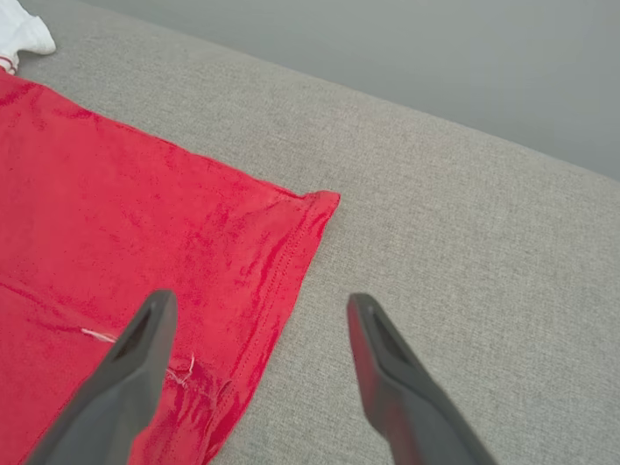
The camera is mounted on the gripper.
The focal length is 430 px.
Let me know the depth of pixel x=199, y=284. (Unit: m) around 0.251 m
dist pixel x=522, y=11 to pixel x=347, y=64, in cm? around 19.1 cm
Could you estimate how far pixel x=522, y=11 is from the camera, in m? around 0.466 m
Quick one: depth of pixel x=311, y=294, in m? around 0.269 m
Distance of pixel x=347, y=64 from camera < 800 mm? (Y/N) Y
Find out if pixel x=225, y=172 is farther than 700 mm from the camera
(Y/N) N
